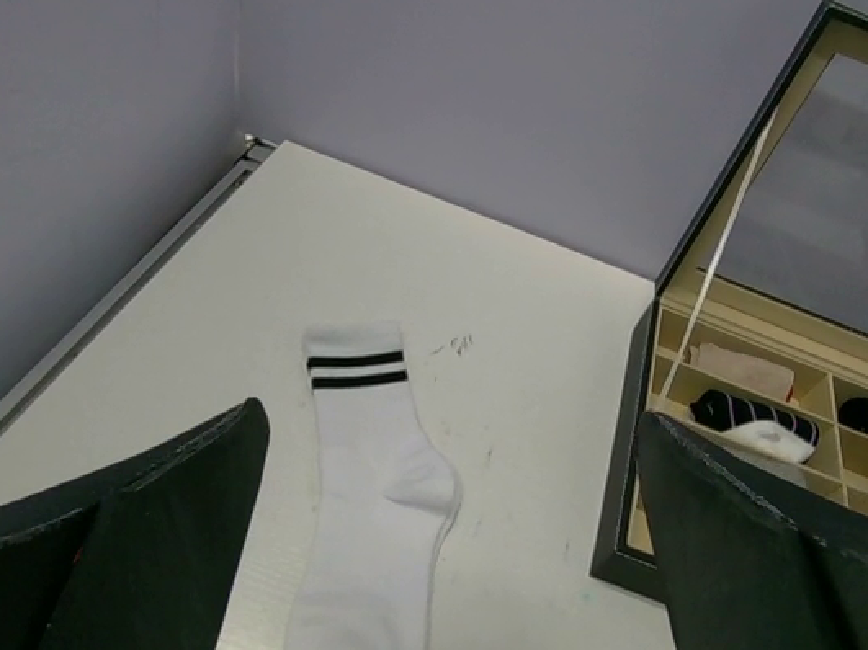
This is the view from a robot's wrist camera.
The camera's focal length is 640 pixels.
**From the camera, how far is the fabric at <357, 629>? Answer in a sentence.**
I'd estimate 369 millimeters.

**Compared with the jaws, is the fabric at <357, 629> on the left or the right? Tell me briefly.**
left

